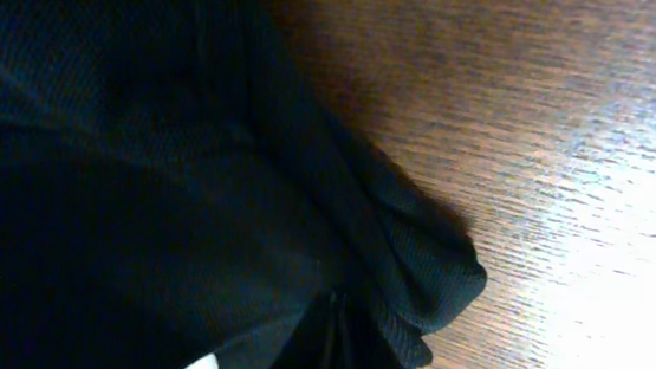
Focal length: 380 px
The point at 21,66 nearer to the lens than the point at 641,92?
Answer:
Nope.
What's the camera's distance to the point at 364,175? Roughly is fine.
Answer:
95 mm.
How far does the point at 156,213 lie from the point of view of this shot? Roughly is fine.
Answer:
111 mm.
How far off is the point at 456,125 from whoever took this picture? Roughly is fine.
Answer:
78 mm.
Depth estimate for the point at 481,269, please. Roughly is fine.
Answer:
95 mm.
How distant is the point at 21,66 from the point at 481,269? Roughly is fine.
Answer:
118 mm.
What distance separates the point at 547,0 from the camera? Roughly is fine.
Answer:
61 mm.
